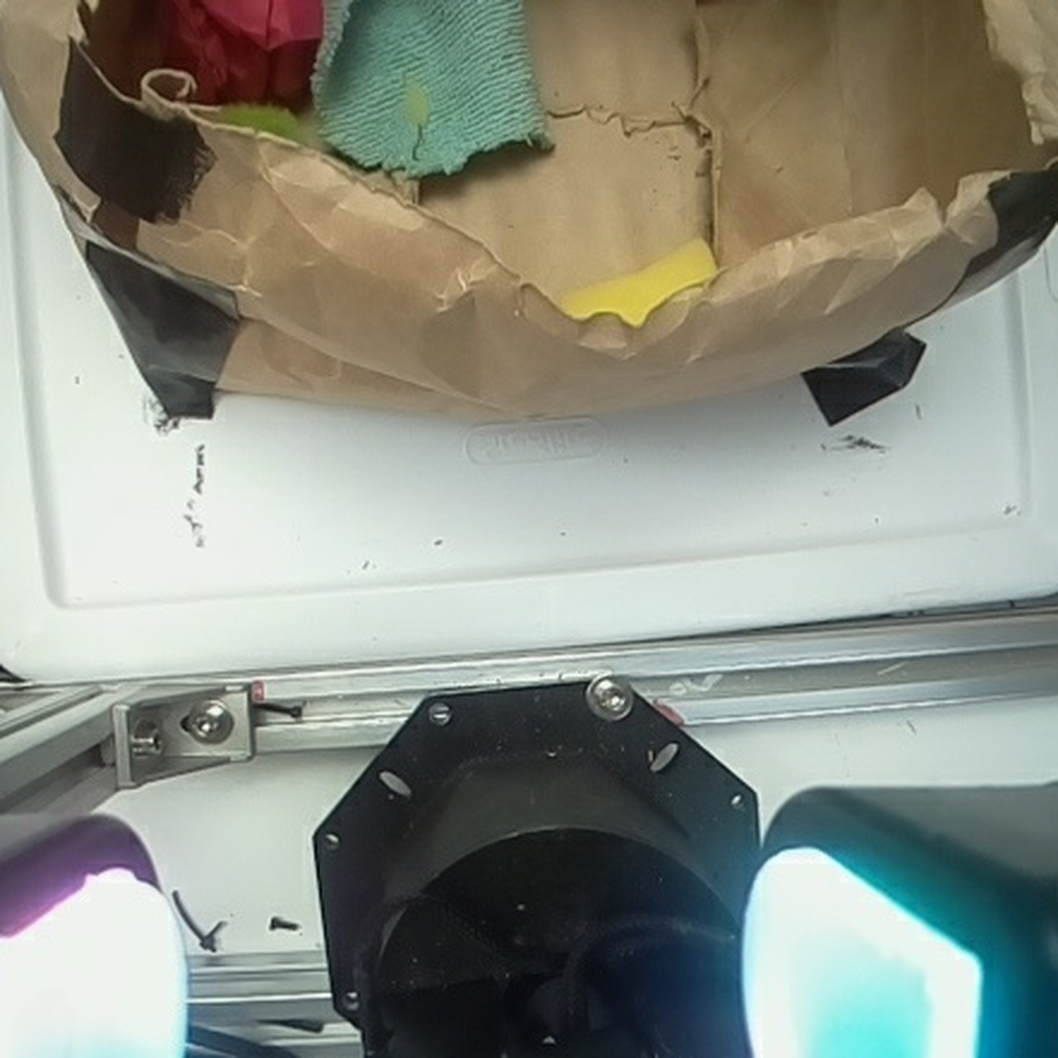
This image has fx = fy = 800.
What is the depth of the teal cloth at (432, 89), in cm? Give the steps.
Actual size ~ 7.3 cm
Edge pixels: (313, 89), (536, 89)
Apparent size = 536 - 313 = 223 px
Distance = focal length * actual size / apparent size = 800 * 7.3 / 223 = 26.2 cm
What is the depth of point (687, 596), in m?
0.284
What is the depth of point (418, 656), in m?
0.290
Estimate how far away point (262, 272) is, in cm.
16.6
